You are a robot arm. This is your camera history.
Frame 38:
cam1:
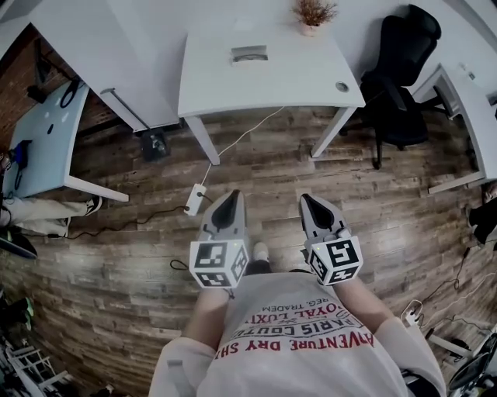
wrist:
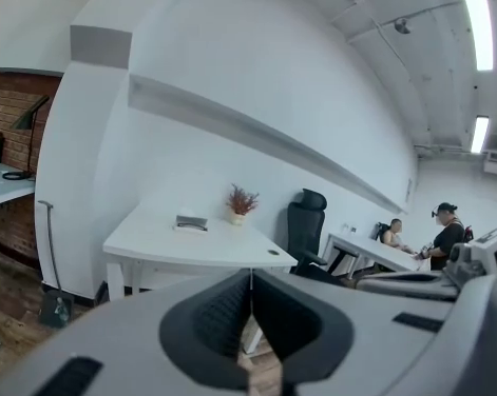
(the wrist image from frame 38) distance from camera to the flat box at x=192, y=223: 766 mm
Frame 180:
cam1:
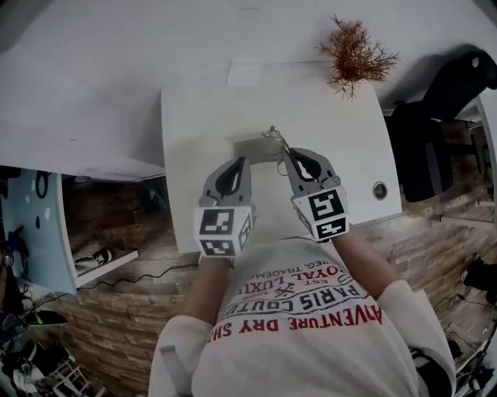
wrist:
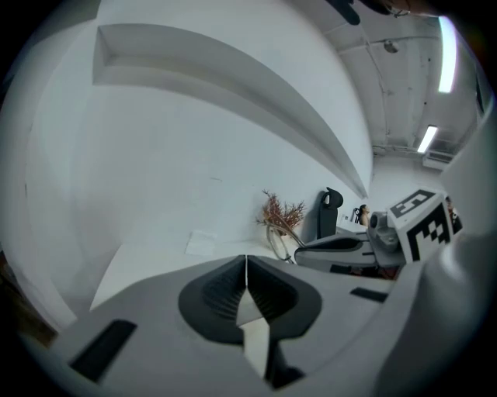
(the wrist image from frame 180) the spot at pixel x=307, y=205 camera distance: 839 mm
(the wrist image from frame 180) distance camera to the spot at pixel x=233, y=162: 466 mm
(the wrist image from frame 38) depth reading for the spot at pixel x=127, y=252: 432 mm
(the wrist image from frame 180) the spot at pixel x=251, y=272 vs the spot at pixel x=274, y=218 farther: The spot at pixel x=274, y=218
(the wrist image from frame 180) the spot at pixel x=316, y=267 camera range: 120 mm
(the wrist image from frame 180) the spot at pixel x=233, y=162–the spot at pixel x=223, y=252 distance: 373 mm
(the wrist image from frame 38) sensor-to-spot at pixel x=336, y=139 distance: 1329 mm
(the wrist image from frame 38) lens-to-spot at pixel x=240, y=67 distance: 853 mm
